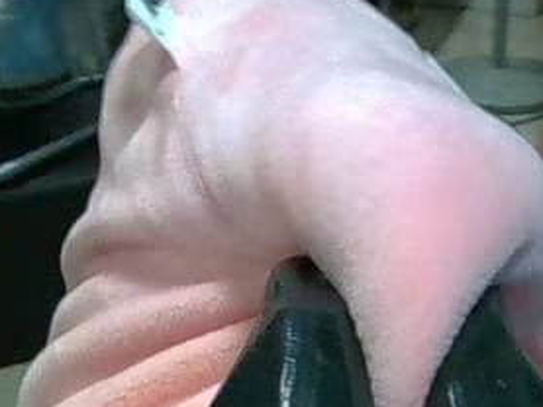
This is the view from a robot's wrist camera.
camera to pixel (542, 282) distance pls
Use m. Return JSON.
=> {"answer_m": 0.091}
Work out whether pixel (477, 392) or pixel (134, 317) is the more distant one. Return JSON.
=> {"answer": "pixel (134, 317)"}
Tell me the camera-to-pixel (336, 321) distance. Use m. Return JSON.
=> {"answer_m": 0.072}
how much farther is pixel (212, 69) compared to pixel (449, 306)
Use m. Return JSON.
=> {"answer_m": 0.061}
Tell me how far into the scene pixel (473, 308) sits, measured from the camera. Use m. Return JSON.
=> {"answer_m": 0.074}
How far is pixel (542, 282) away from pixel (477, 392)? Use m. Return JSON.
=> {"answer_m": 0.031}
